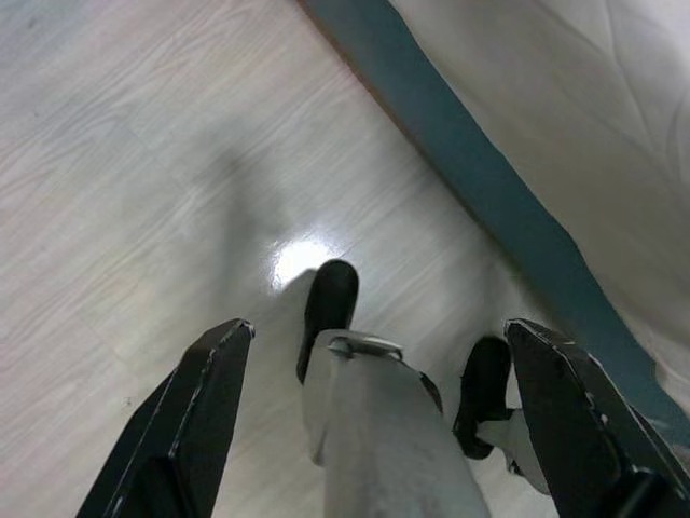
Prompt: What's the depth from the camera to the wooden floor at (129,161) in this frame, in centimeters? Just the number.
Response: 58.9

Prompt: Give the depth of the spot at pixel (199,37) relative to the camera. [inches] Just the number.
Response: 23.4

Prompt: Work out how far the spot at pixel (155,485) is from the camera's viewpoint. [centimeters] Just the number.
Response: 6.7

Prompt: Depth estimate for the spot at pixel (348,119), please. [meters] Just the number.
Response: 0.613

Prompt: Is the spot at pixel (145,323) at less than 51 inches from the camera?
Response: Yep.

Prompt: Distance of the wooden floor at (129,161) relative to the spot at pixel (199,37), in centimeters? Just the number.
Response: 19.3

